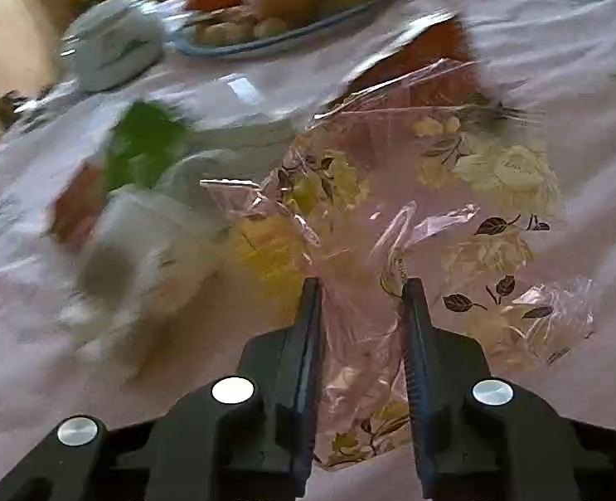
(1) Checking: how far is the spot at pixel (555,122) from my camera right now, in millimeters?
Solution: 252
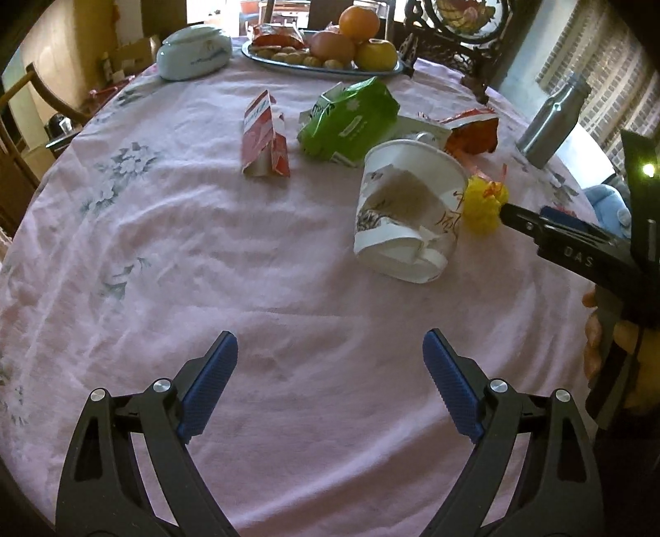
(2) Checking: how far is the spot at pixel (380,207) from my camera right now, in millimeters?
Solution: 157
